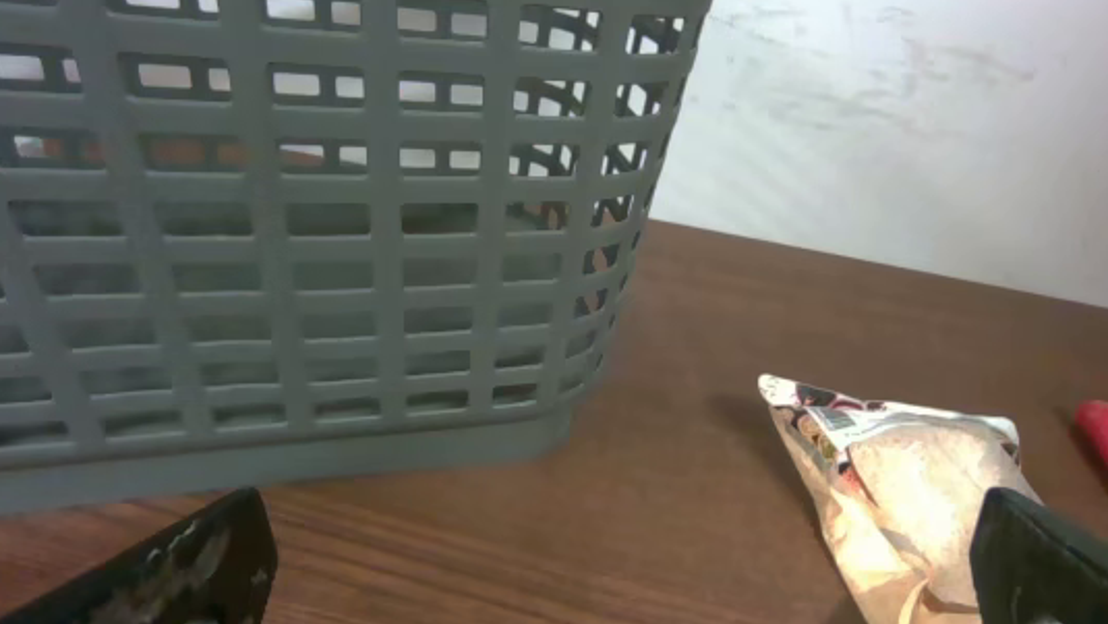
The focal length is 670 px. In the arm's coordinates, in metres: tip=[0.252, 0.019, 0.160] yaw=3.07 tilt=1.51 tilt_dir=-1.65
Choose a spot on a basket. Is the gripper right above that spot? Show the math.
Basket: at (380, 189)
Going straight down, the gripper lands: below the picture
Gap right in the picture ≈ -0.081 m
Gap up in the picture ≈ 0.140 m
Picture right, in the arm's axes = (cos(yaw), sin(yaw)) = (cos(3.07), sin(3.07)) = (-0.997, 0.072)
Picture up, in the arm's axes = (-sin(yaw), cos(yaw)) = (-0.072, -0.997)
Move = gap right × picture right + gap up × picture up = -0.081 × (-0.997, 0.072) + 0.140 × (-0.072, -0.997) = (0.071, -0.145) m
New position = tip + move = (0.252, 0.019) + (0.071, -0.145) = (0.323, -0.126) m
Length of the move = √(0.071² + (-0.145)²) = 0.161 m
Lined up (within 0.02 m)? 0.161 ≥ 0.02, so no
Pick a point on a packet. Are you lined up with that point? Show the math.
Packet: at (899, 465)
Going straight down, the gripper lands: below the picture
Gap right in the picture ≈ 0.146 m
Gap up in the picture ≈ 0.170 m
Picture right, in the arm's axes = (cos(yaw), sin(yaw)) = (cos(3.07), sin(3.07)) = (-0.997, 0.072)
Picture up, in the arm's axes = (-sin(yaw), cos(yaw)) = (-0.072, -0.997)
Move = gap right × picture right + gap up × picture up = 0.146 × (-0.997, 0.072) + 0.170 × (-0.072, -0.997) = (-0.158, -0.159) m
New position = tip + move = (0.252, 0.019) + (-0.158, -0.159) = (0.094, -0.140) m
Length of the move = √((-0.158)² + (-0.159)²) = 0.224 m
Lined up (within 0.02 m)? 0.224 ≥ 0.02, so no
